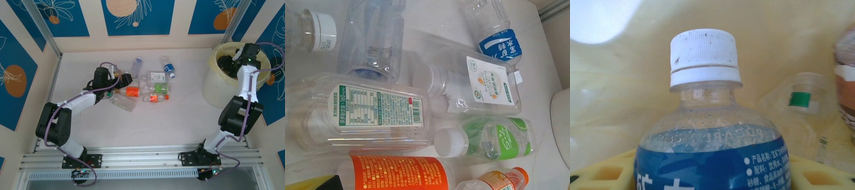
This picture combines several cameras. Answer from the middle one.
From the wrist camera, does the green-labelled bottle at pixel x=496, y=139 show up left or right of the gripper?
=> The green-labelled bottle at pixel x=496, y=139 is positioned to the gripper's right.
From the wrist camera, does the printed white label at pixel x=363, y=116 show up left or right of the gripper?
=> The printed white label at pixel x=363, y=116 is positioned to the gripper's left.
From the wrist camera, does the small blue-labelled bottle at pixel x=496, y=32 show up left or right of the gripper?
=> The small blue-labelled bottle at pixel x=496, y=32 is positioned to the gripper's right.
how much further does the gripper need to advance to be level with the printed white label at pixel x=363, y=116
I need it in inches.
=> The gripper's remaining advance to be level with the printed white label at pixel x=363, y=116 is 2.9 inches.
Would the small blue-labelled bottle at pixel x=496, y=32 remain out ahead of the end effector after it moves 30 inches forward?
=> Nope
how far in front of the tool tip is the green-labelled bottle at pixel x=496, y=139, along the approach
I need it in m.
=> The along-axis distance from the fingertips to the green-labelled bottle at pixel x=496, y=139 works out to 0.156 metres.
